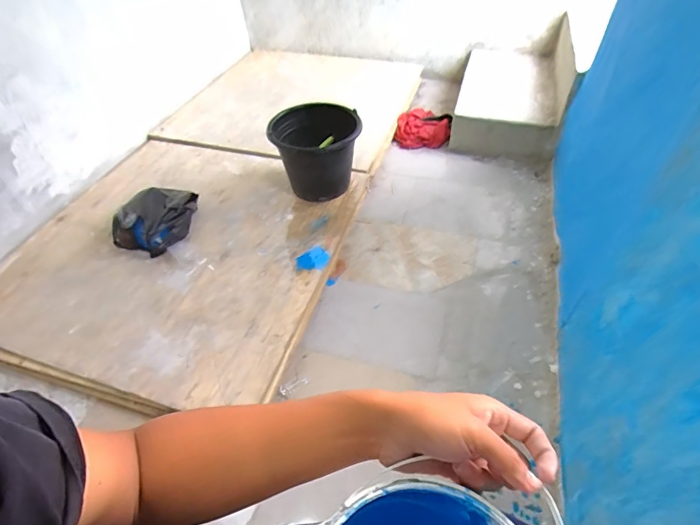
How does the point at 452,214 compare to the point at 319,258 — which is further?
the point at 452,214

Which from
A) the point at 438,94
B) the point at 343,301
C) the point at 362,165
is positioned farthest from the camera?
the point at 438,94

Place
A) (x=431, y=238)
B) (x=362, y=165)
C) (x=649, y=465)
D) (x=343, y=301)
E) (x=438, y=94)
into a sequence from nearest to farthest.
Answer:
(x=649, y=465) → (x=343, y=301) → (x=431, y=238) → (x=362, y=165) → (x=438, y=94)

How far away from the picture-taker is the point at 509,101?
1.781m

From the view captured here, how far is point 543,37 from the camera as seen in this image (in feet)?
6.621

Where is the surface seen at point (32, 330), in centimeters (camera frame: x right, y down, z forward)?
(-92.2, 19.7, 118.4)

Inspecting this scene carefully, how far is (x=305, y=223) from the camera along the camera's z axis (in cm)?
148.2

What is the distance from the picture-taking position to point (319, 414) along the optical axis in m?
0.346

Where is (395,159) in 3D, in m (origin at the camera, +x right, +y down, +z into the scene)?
(0.210, -0.470, 1.869)

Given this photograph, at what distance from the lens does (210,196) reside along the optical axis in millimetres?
1563

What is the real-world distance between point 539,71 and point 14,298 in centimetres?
230.0

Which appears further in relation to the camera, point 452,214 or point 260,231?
point 452,214

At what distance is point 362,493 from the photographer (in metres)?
0.322

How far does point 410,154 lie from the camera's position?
6.224 ft

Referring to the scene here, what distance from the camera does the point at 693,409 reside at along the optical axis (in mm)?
559

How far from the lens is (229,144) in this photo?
6.102ft

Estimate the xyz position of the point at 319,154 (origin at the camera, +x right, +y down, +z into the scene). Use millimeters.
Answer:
(-98, -353, 1338)

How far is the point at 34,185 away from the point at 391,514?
1648 millimetres

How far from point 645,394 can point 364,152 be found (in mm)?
1263

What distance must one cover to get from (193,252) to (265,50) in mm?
1789

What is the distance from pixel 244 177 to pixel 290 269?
0.587 meters

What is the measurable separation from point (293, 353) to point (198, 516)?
84.2 cm

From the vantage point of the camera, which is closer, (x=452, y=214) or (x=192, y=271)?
(x=192, y=271)
